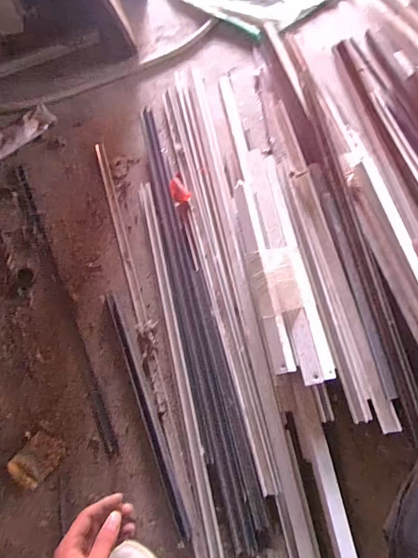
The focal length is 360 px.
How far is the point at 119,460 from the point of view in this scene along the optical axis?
68.1 cm

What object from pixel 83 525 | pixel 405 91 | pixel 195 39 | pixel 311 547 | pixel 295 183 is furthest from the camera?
pixel 195 39

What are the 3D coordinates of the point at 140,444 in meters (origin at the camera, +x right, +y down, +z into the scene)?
(-0.133, 0.321, 0.703)

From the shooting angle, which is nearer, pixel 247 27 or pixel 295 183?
pixel 295 183

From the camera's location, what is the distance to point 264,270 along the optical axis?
65.6 cm

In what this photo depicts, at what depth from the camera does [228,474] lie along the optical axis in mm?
644

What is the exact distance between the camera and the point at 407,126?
3.079ft

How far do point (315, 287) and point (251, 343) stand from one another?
0.551 ft

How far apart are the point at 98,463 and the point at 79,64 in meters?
1.038

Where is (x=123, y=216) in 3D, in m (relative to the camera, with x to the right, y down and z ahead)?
(-0.201, -0.146, 0.854)

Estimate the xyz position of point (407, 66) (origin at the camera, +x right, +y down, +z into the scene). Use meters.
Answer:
(0.535, -0.571, 0.977)

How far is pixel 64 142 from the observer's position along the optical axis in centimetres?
92.6

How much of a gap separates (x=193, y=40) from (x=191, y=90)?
0.773ft

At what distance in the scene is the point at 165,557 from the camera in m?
0.644

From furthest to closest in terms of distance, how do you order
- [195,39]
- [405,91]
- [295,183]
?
[195,39] → [405,91] → [295,183]

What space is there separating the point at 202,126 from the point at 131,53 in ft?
1.138

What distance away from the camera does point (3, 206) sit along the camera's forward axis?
85.3 centimetres

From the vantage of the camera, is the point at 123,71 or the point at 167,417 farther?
the point at 123,71

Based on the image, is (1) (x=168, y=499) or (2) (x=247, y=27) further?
(2) (x=247, y=27)

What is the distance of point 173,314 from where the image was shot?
741 mm

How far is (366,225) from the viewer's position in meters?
0.688

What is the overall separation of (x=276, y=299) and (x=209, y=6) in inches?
36.63

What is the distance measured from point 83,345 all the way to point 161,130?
55.9 cm
